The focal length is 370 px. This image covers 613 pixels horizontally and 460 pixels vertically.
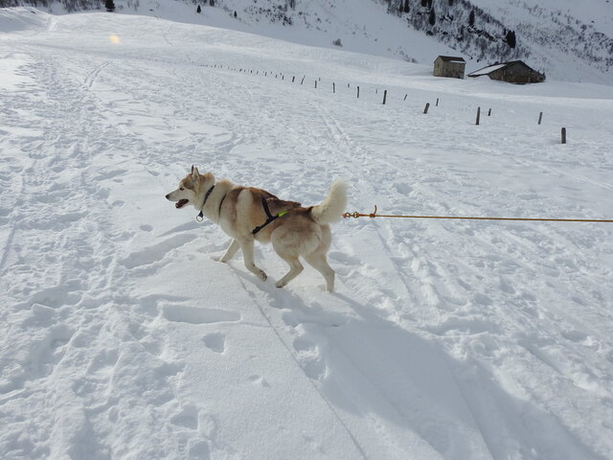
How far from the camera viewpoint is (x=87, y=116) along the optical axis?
41.0ft

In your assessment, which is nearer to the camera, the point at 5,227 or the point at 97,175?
the point at 5,227

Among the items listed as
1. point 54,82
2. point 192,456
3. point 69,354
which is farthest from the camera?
point 54,82

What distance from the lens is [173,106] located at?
15656 mm

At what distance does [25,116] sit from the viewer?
11.4 m

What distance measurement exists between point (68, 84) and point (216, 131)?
9.99 meters

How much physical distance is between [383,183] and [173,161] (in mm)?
5351

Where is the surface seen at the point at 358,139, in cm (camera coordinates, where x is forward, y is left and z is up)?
(1358, -192, 333)

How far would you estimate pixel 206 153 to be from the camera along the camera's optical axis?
10.4 m

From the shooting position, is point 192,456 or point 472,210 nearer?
point 192,456

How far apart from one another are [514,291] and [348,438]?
3.48 m

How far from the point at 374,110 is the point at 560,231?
49.9 ft

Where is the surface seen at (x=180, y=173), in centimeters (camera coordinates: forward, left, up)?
(854, 291, 129)

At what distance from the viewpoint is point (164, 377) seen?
327 cm

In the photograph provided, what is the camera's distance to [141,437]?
2750 mm

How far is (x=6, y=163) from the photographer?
787 centimetres

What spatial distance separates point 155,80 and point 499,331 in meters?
23.6

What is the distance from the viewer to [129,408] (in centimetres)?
295

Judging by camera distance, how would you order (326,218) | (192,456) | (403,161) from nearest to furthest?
(192,456), (326,218), (403,161)

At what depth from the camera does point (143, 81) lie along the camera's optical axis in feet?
68.7

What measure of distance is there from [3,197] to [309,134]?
9474mm

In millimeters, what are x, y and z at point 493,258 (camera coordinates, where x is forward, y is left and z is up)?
(6066, -3074, -464)
